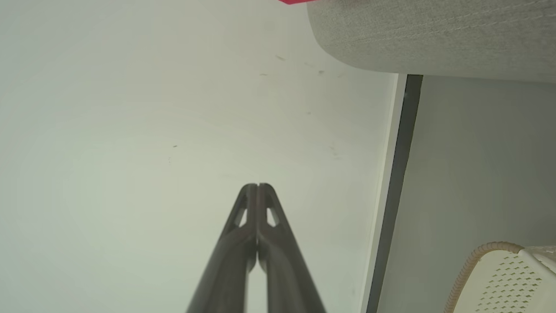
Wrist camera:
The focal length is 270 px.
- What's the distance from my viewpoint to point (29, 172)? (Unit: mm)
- 493 mm
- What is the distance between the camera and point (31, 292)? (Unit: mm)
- 561 mm
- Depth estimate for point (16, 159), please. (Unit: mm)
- 484 mm
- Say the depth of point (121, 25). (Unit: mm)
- 451 mm
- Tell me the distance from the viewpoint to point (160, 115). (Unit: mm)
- 504 mm
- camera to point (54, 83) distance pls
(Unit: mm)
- 459 mm
